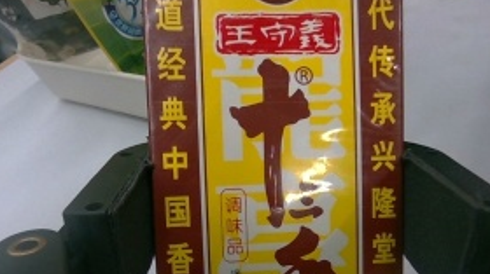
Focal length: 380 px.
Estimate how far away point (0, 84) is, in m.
0.413
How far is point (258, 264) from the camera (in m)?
0.095
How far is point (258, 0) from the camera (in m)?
0.093
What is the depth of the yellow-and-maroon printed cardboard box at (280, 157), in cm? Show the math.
Actual span ≈ 6.2 cm
Opposite edges: (154, 158), (399, 157)
Span in the image = √((399 - 154)² + (158 - 157)²) = 245 px
Distance from the camera = focal length · actual span / span in the image = 380 · 6.2 / 245 = 9.6 cm
